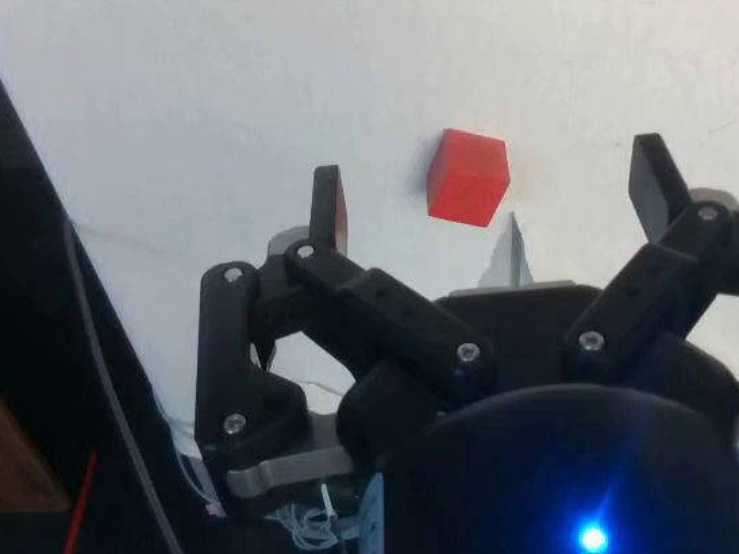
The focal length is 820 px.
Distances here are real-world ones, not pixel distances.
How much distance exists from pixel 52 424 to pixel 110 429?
0.099 meters

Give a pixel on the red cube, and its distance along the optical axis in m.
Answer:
[466,179], 0.597 m

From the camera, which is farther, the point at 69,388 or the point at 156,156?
the point at 69,388

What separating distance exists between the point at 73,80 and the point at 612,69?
0.390 meters

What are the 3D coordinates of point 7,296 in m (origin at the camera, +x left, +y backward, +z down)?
(0.532, -1.231, 0.029)

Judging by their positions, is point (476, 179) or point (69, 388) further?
point (69, 388)

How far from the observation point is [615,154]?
0.643 m

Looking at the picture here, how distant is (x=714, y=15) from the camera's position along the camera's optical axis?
557mm

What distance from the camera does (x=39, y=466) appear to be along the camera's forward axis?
1074mm

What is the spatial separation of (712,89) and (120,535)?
95.9 centimetres

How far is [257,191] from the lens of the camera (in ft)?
2.229

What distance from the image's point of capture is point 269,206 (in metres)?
0.691

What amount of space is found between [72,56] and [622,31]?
0.386 metres

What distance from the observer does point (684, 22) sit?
561 mm

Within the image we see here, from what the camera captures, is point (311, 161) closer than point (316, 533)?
Yes

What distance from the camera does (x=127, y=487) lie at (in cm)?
118.3

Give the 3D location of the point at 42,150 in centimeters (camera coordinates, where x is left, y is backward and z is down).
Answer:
(25.6, -65.6, -9.9)

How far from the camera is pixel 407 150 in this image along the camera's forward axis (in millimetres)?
645
